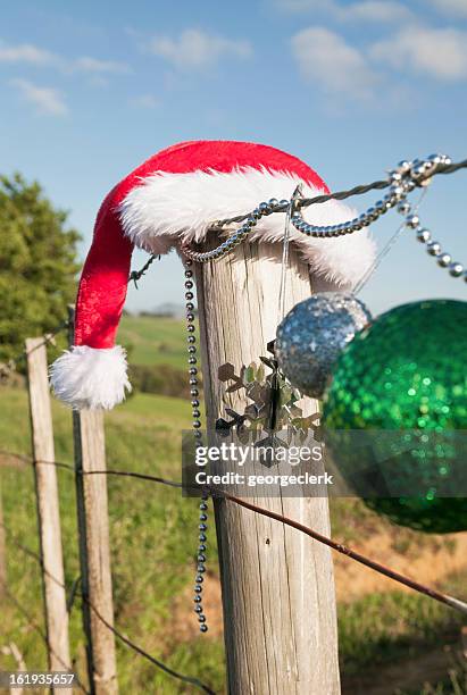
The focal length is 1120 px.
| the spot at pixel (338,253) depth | 1207 millimeters |
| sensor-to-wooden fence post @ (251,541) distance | 1177 millimeters |
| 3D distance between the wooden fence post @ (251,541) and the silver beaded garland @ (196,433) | 152 millimeters |
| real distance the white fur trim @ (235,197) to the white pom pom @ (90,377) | 295 millimeters |
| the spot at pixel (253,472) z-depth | 1176 millimeters |
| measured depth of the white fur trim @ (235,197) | 1173 millimeters |
